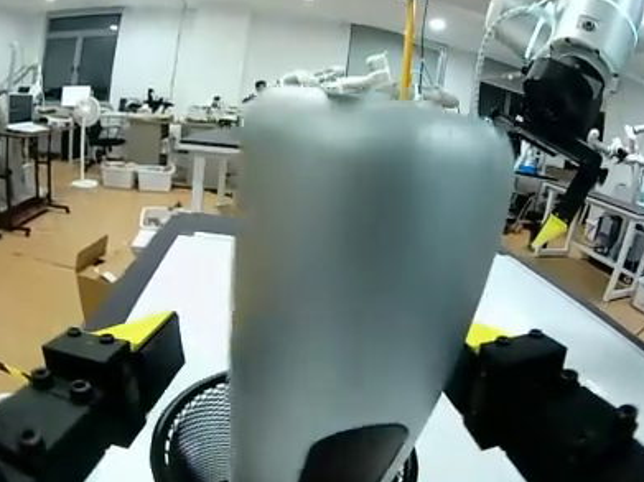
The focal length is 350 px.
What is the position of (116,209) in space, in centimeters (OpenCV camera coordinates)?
(-179.1, -22.5, 265.4)

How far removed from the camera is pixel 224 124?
3.60 meters

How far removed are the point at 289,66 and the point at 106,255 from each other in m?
4.11

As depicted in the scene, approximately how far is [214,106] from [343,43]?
2.24 m

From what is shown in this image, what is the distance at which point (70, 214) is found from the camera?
2329 mm

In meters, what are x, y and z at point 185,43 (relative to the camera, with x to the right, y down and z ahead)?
(-2.020, -2.859, 4.233)

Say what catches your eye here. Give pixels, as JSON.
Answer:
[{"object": "probe", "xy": [351, 290]}, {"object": "cup", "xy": [193, 461]}]

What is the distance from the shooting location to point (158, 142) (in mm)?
3490

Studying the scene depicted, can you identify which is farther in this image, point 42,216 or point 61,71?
point 61,71

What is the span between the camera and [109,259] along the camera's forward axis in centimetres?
134.8

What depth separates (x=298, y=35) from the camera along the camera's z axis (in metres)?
4.38

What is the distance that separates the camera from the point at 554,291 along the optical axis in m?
0.47

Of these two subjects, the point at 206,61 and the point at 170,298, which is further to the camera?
the point at 206,61

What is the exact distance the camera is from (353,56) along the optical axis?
451.2 cm

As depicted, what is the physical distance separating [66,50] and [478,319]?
21.297ft

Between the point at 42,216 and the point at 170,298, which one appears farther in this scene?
the point at 42,216

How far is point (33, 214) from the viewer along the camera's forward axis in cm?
206.4

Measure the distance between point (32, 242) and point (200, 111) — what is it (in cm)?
255.1
